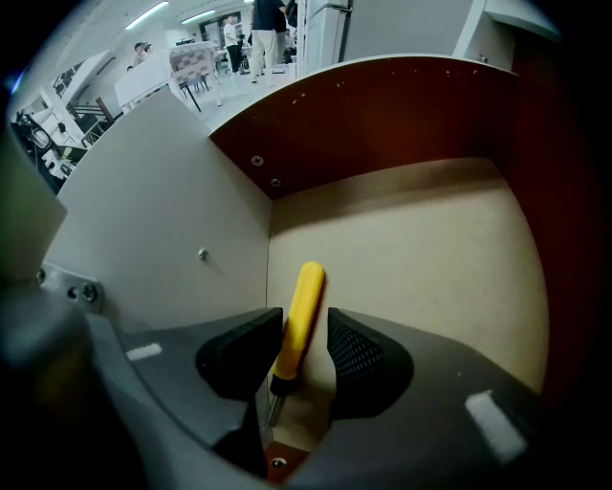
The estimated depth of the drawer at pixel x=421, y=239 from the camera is 10.0 centimetres.
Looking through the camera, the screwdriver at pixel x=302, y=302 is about 10.7 centimetres away.
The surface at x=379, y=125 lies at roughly 9.0 centimetres from the camera.
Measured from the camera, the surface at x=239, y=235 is 12.1 centimetres away.
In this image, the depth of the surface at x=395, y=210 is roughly 11.6 centimetres.
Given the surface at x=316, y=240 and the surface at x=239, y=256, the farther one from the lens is the surface at x=316, y=240.
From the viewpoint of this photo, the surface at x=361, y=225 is 12.5 centimetres away.
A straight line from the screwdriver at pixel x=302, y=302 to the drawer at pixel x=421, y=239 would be 11.0 centimetres long.
